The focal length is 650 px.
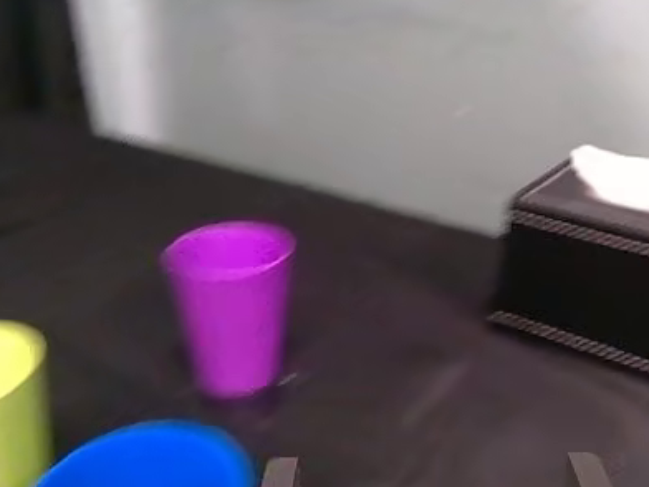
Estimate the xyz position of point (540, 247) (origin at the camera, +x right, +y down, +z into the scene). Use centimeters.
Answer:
(13.4, 0.2, 39.2)

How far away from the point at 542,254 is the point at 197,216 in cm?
33.5

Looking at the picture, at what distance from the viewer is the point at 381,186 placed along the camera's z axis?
96.4 centimetres

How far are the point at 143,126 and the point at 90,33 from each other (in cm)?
18.5

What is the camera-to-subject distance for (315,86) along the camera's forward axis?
0.981 metres

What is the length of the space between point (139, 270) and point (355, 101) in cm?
52.1

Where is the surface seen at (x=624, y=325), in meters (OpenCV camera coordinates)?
(0.180, 0.049, 0.373)

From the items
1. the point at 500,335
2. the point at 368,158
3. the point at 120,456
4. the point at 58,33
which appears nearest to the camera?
the point at 120,456

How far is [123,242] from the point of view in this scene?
1.835ft

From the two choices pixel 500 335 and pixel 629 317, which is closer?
pixel 629 317

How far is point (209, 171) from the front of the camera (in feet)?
2.399

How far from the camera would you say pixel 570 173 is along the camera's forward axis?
0.442m

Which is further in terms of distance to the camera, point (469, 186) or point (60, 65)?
point (60, 65)

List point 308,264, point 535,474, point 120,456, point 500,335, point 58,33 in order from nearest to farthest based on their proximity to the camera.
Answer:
point 120,456, point 535,474, point 500,335, point 308,264, point 58,33

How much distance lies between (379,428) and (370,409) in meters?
0.017

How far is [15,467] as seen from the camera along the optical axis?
25.8cm

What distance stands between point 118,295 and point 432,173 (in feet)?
1.750

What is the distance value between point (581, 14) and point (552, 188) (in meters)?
0.397

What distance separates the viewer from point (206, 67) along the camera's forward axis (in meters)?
1.107

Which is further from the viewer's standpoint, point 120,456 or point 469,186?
point 469,186

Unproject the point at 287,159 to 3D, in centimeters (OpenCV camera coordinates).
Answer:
(-5.7, -13.3, 106.3)

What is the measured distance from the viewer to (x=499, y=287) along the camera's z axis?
419 millimetres

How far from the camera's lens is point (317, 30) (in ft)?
3.114
